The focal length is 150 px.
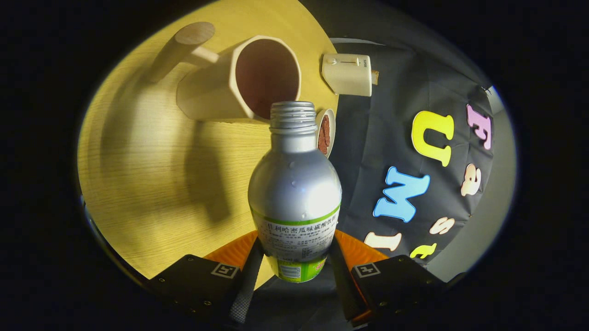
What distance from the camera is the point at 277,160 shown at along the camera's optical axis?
85mm

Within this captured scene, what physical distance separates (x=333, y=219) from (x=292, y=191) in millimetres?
42

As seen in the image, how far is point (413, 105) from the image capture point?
0.568m

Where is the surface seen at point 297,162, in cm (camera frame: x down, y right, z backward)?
(-0.6, -0.1, -8.4)

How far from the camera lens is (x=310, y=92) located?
41.9 centimetres

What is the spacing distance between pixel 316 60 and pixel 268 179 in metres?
0.553

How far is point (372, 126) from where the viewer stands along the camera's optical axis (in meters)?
0.689

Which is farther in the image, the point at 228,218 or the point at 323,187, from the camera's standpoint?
the point at 228,218

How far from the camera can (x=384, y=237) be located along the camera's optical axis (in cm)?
73.9

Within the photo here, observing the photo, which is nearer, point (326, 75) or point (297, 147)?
point (297, 147)

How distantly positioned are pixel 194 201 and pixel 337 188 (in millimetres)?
212

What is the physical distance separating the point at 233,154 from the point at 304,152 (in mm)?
195

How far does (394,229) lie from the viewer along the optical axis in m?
0.712

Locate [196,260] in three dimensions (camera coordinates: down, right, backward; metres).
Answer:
(0.068, -0.068, -0.065)

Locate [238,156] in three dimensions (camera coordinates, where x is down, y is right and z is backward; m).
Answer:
(-0.031, -0.107, -0.253)

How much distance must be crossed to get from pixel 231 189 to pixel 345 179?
0.654 meters

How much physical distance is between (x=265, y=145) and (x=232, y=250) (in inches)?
9.95

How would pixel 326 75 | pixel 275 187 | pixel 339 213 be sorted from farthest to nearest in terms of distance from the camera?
1. pixel 339 213
2. pixel 326 75
3. pixel 275 187

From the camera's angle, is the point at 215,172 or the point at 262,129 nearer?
the point at 215,172

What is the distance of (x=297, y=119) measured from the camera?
79mm

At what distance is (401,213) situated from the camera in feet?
2.261

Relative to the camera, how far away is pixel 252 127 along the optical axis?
266 mm

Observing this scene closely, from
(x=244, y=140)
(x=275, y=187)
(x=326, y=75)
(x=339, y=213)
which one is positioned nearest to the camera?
(x=275, y=187)
